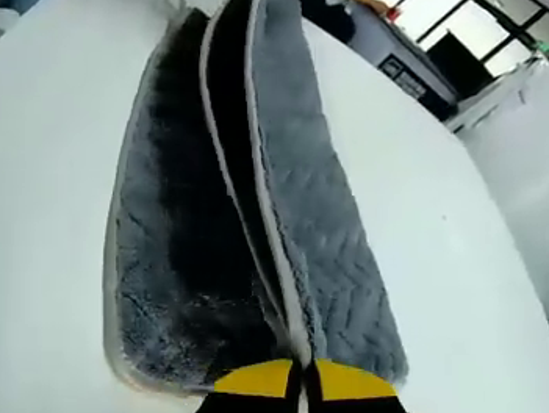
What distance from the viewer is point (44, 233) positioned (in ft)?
0.443

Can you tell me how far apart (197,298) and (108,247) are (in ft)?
0.175

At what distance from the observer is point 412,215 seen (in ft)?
1.303

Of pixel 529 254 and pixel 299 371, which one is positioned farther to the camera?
pixel 529 254

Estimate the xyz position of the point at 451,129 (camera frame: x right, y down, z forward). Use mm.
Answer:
(1381, -614, 2273)

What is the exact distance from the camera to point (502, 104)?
80.17 inches

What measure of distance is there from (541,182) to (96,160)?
8.946ft

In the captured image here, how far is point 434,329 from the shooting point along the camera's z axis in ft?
0.953

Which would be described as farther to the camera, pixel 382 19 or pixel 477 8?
pixel 477 8

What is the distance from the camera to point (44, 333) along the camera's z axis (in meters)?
0.111

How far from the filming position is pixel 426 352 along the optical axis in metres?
0.262

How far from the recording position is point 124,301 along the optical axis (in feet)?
0.462

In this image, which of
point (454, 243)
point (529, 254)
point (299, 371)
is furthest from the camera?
point (529, 254)

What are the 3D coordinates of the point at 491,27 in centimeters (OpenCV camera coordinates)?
(251.3, -212.5, 281.8)

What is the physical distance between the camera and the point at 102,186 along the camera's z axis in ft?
0.559

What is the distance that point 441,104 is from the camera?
2306 millimetres

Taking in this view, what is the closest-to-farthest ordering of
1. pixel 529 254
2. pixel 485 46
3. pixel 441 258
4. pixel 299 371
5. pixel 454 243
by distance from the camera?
pixel 299 371 → pixel 441 258 → pixel 454 243 → pixel 529 254 → pixel 485 46

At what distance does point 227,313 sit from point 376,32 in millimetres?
2403

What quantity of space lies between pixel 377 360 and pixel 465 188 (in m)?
0.639

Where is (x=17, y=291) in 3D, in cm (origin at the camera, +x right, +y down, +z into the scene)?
(-11.7, 3.8, 11.3)

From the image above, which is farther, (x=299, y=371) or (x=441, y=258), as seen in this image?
(x=441, y=258)

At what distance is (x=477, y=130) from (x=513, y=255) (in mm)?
1972

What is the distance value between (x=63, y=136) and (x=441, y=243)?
0.449 metres
